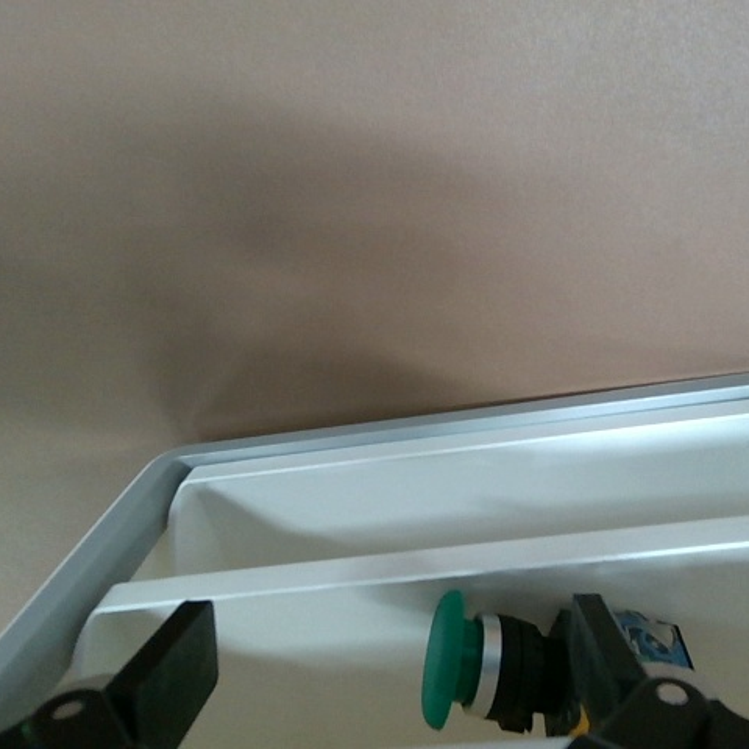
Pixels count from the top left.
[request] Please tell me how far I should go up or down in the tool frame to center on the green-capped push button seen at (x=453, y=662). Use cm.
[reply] 1.7 cm down
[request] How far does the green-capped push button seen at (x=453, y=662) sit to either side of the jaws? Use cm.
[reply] 1.5 cm to the right
